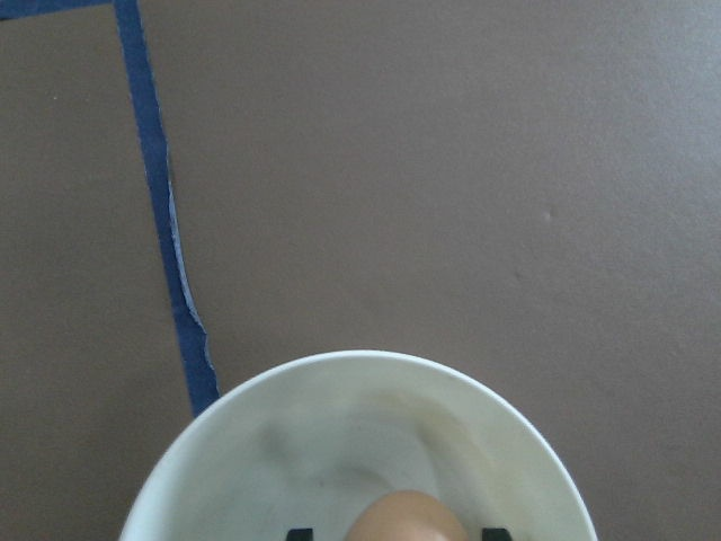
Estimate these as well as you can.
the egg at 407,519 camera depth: 0.165 m.
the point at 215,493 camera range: 0.154 m.
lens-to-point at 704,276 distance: 0.205 m.
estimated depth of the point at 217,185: 0.198 m.
